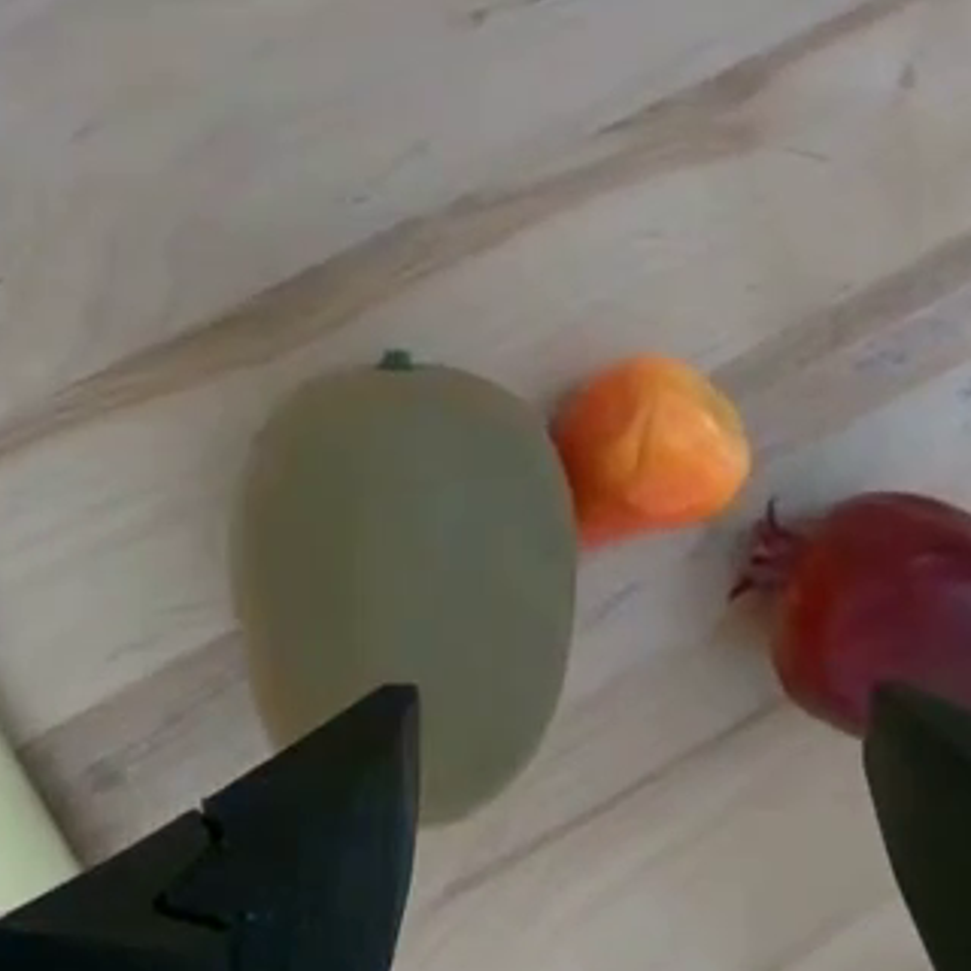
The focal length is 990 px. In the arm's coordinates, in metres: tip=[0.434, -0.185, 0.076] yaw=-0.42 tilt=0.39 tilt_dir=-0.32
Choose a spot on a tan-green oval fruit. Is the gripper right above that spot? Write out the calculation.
Tan-green oval fruit: at (402, 535)
Where the gripper would land: (532, 615)
Error right in the image ≈ -0.018 m
Error up in the image ≈ 0.014 m
Image right, in the arm's axes = (cos(yaw), sin(yaw)) = (cos(-0.42), sin(-0.42)) = (0.913, -0.408)
Image up, in the arm's axes = (-sin(yaw), cos(yaw)) = (0.408, 0.913)
Move = error right * image right + error up * image up = -0.018 * (0.913, -0.408) + 0.014 * (0.408, 0.913) = (-0.011, 0.020) m
Goal = tip + move = (0.434, -0.185) + (-0.011, 0.020) = (0.423, -0.165) m
Length of the move = sqrt((-0.011)^2 + 0.020^2) = 0.023 m
Lined up (within 0.02 m)? 0.023 >= 0.02, so no
